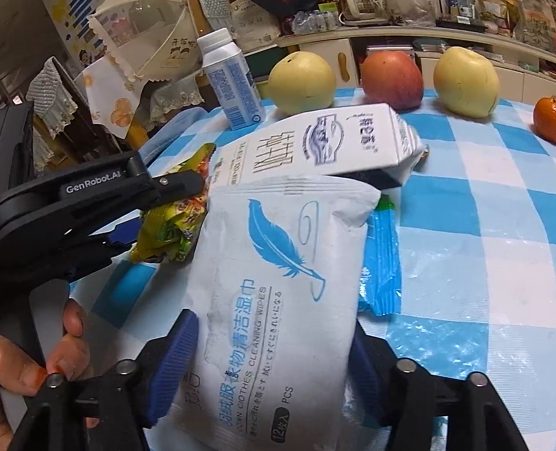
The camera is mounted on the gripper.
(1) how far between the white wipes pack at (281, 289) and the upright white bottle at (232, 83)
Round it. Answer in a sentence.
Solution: The white wipes pack at (281, 289) and the upright white bottle at (232, 83) are 0.27 m apart.
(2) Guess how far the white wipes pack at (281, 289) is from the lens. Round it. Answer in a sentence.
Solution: The camera sees the white wipes pack at (281, 289) at a depth of 0.10 m.
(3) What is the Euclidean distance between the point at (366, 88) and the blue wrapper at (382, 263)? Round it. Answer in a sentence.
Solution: Measured point to point, the point at (366, 88) and the blue wrapper at (382, 263) are 0.23 m apart.
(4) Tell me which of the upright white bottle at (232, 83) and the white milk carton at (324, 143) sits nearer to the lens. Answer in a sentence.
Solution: Looking at the upright white bottle at (232, 83) and the white milk carton at (324, 143), the camera sits closer to the white milk carton.
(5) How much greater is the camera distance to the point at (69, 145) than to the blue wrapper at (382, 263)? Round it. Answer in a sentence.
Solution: In this image, the point at (69, 145) is behind the blue wrapper at (382, 263) by roughly 1.05 m.
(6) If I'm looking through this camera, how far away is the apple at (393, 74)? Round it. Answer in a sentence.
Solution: The range from the camera to the apple at (393, 74) is 0.22 m.
